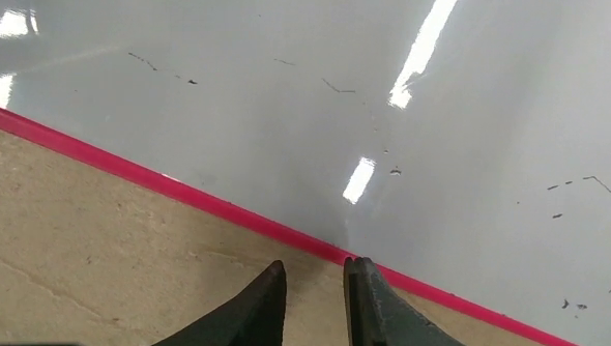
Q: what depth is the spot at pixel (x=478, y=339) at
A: Roughly 0.188 m.
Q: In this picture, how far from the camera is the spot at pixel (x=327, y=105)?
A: Roughly 0.144 m.
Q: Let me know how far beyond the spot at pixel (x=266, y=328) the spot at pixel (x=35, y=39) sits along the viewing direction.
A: Roughly 0.026 m.
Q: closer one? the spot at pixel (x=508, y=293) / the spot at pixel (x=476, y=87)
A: The spot at pixel (x=476, y=87).
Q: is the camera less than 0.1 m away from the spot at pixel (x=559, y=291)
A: No.
